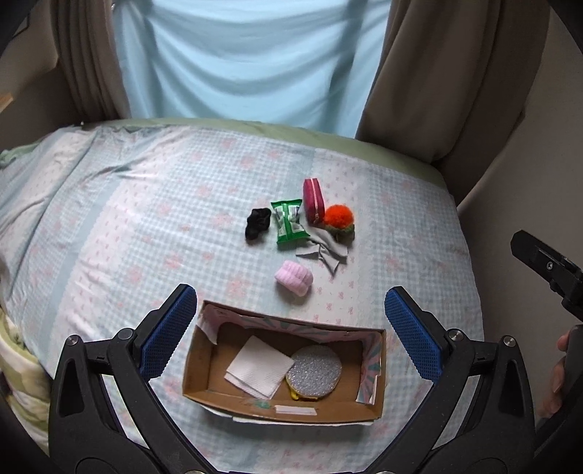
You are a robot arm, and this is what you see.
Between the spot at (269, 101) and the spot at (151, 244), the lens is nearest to the spot at (151, 244).
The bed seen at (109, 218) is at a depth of 493 millimetres.
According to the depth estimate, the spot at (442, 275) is 500 millimetres from the camera.
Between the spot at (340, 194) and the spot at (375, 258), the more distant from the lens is the spot at (340, 194).
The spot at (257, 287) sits 458 millimetres from the camera.
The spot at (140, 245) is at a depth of 467 millimetres.
